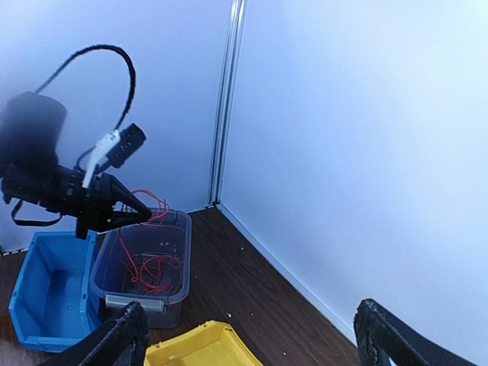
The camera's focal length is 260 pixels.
In the wrist view, how should the gripper be shifted to sit in line with the small yellow bin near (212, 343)?
Answer: left 6.9 cm, down 36.0 cm
What is the depth value of the small yellow bin?
Answer: ~41.9 cm
